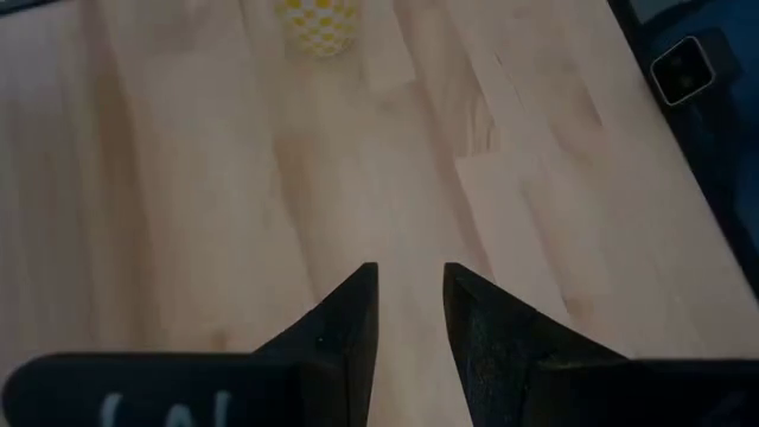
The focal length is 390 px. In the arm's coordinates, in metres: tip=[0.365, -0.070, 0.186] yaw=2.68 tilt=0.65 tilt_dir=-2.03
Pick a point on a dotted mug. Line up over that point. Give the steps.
Dotted mug: pixel (317, 24)
Spot straight below the gripper: (397, 317)
Gap right in the picture ≈ -0.058 m
Gap up in the picture ≈ 0.200 m
Picture right, in the arm's axes = (cos(yaw), sin(yaw)) = (cos(2.68), sin(2.68)) = (-0.895, 0.445)
Picture up, in the arm's axes = (-sin(yaw), cos(yaw)) = (-0.445, -0.895)
Move = gap right × picture right + gap up × picture up = -0.058 × (-0.895, 0.445) + 0.200 × (-0.445, -0.895) = (-0.037, -0.205) m
Target = tip + move = (0.365, -0.070) + (-0.037, -0.205) = (0.328, -0.275) m
Distance to move = √((-0.037)² + (-0.205)²) = 0.208 m
Lined up to begin with (within 0.02 m)? 0.208 ≥ 0.02, so no
